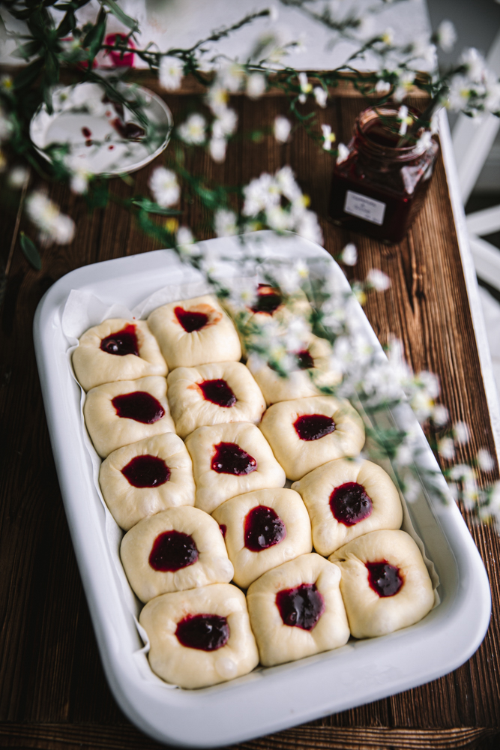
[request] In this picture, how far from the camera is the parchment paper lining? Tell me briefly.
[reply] Roughly 56.9 cm from the viewpoint.
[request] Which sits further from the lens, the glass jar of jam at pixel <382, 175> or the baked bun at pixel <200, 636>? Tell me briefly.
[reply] That would be the glass jar of jam.
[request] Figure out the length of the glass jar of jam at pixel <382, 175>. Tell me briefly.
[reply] It measures roughly 10.2 cm.
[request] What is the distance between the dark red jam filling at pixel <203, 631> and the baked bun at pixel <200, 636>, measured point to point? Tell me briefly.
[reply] 0.3 cm
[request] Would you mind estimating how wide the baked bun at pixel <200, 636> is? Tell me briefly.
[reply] Close to 6.3 cm.
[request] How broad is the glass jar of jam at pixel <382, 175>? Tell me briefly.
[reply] That'd be about 7.0 cm.
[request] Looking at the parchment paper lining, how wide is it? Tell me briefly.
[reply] The parchment paper lining: about 19.2 cm.
